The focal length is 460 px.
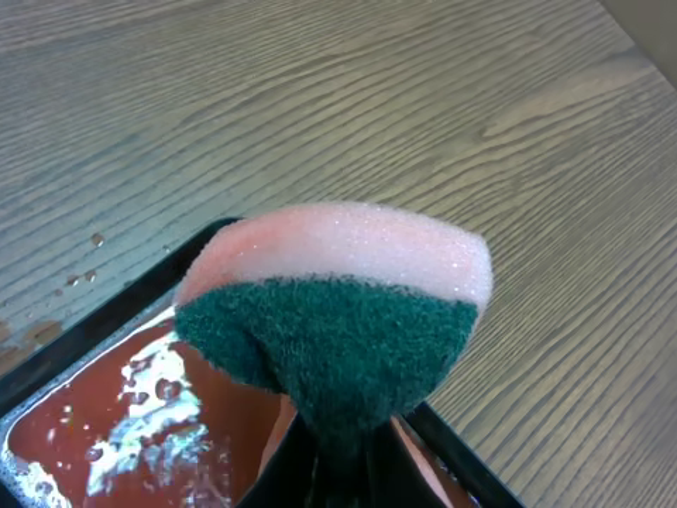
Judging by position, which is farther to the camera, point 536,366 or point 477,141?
point 477,141

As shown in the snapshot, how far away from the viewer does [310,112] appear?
1.166 ft

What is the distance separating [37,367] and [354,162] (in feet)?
0.786

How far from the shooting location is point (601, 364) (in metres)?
0.346

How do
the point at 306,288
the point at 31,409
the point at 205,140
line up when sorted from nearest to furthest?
the point at 306,288 < the point at 31,409 < the point at 205,140

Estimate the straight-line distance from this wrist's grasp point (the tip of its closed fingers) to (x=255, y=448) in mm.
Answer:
189

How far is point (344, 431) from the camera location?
7.5 centimetres

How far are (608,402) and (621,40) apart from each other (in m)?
0.390

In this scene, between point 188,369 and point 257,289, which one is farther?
point 188,369

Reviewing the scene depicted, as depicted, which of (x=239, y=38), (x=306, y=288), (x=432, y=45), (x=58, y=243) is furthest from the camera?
(x=432, y=45)

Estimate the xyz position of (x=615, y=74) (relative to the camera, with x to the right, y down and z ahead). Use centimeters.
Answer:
(28.7, -18.6, 46.7)

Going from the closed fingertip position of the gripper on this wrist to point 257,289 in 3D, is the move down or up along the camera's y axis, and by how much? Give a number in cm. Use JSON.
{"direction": "up", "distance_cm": 2.9}

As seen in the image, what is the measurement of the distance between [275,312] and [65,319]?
0.247 meters

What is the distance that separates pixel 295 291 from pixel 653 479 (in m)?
0.381

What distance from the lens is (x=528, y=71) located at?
0.435m

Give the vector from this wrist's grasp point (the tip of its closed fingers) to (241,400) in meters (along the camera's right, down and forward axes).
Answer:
(-0.057, 0.051, 0.173)

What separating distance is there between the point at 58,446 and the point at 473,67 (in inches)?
16.66

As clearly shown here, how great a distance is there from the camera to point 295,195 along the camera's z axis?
328 mm

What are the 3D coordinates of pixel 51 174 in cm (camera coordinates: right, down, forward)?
(-18.3, -5.1, 29.0)

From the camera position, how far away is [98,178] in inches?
11.68

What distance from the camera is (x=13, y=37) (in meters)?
0.315

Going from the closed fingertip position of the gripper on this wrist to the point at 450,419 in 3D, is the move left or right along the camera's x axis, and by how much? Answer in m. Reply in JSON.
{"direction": "right", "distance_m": 0.074}

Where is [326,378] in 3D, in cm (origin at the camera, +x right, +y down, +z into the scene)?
(-0.2, 1.9, 7.1)

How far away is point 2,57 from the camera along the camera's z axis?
30.8 centimetres

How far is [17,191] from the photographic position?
0.923ft

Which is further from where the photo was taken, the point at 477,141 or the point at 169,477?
the point at 477,141
